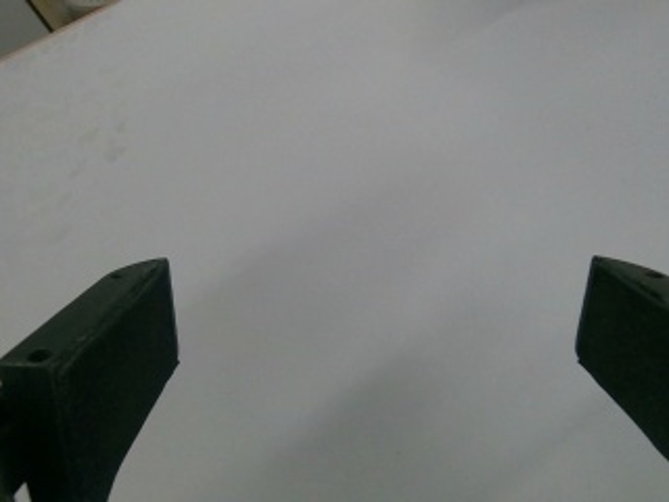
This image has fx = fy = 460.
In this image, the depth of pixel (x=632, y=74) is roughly 20.1 cm.
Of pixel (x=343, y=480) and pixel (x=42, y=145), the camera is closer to pixel (x=343, y=480).
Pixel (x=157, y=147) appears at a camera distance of 24.3 cm.
